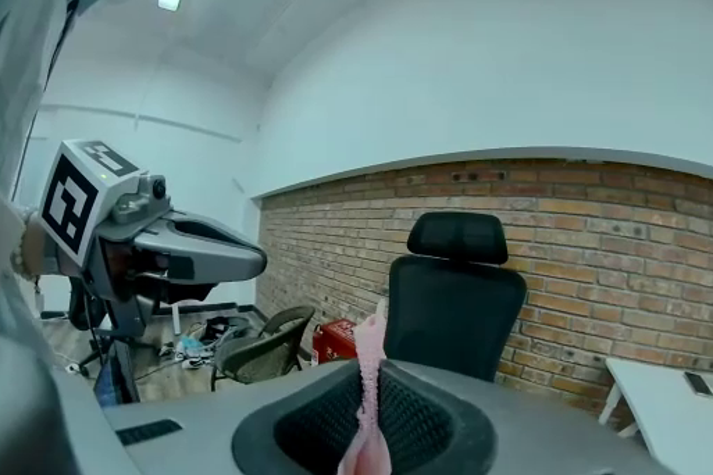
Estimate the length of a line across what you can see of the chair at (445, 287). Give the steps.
True size ≈ 60.4 cm
Edges: (389, 274), (522, 306)
Size in the image = √((522 − 389)² + (306 − 274)²) = 137 px
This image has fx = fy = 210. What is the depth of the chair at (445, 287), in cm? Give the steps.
Distance = focal length × true size / size in the image = 210 × 60.4 / 137 = 92.6 cm
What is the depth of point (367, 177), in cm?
146.7
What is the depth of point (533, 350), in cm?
72.1
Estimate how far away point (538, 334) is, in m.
0.720
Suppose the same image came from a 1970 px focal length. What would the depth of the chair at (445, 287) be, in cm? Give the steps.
Distance = focal length × true size / size in the image = 1970 × 60.4 / 137 = 868.5 cm
